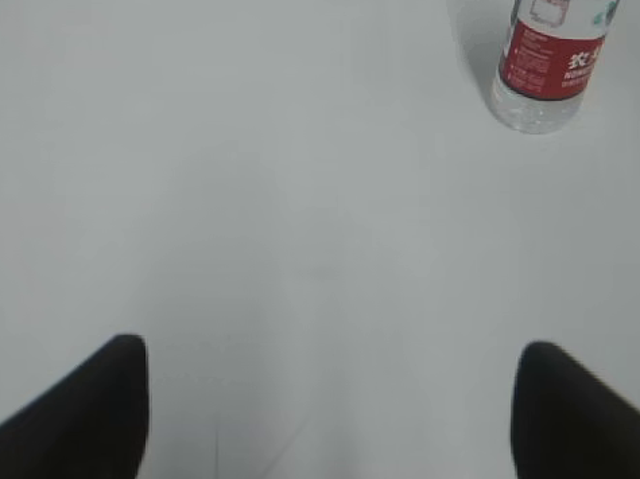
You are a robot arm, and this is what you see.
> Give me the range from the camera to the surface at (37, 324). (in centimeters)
around 39.2 centimetres
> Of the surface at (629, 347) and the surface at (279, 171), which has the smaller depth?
the surface at (629, 347)
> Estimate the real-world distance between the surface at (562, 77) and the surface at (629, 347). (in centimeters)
around 17.7 centimetres
